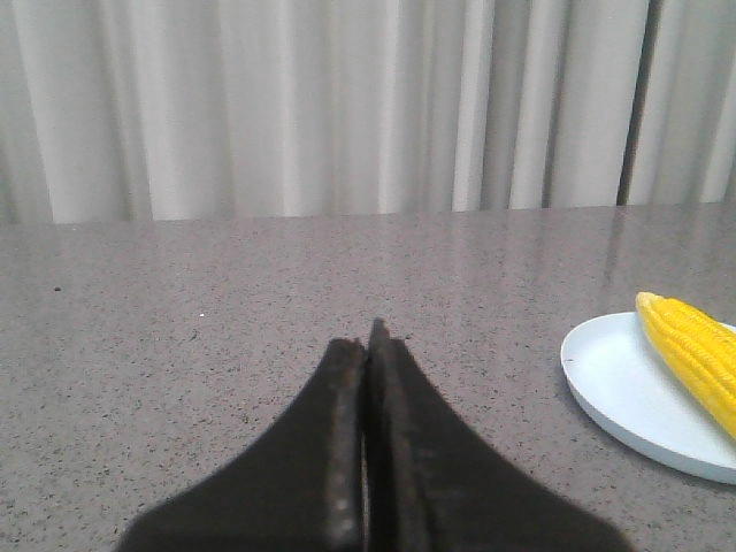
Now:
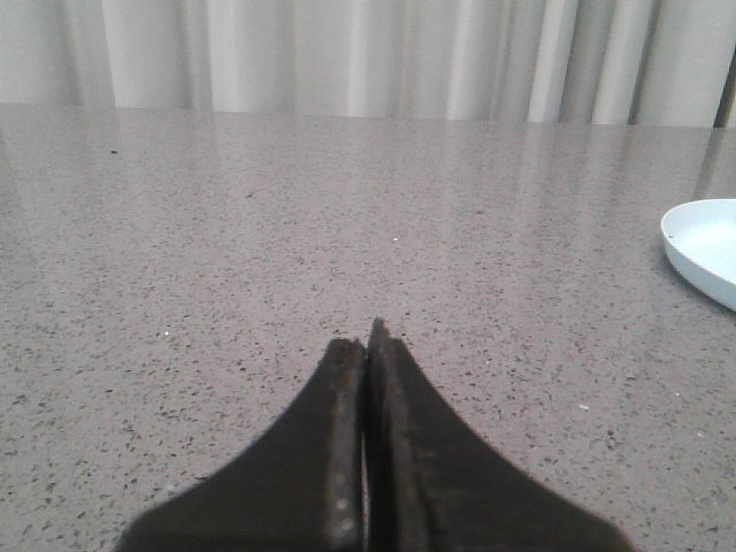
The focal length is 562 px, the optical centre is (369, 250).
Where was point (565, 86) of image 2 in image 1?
[483, 175]
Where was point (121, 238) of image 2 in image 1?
[71, 409]
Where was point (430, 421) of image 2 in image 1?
on the gripper
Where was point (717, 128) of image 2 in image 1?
[619, 206]
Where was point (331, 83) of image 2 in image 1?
[267, 186]
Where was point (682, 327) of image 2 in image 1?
[579, 466]
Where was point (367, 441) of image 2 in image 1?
on the gripper
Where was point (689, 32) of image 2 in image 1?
[587, 123]
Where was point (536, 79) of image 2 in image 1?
[457, 171]
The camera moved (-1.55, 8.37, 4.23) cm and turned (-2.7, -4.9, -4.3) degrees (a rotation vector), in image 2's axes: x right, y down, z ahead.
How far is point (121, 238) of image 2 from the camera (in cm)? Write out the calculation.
Match in image 1: (71, 409)
Lens distortion: small
Corrected for the turn = (71, 409) rotated by (2.7, 4.9, 4.3) degrees = (123, 355)
Shift in y = 355 - 238 = 117 px
Pixels from centre = 355 - 250 = 105 px
Depth = (focal length × move down - pixels from centre × move ahead) / shift = (562 × 8.37 - 105 × 4.23) / 117 = (4703.94 - 444.15) / 117 = 4259.79 / 117 = 36.4 cm
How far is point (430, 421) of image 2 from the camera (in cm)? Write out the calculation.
Match in image 1: it moves with the camera, so can't triangulate
Depth by eye ≈ 8.5 cm
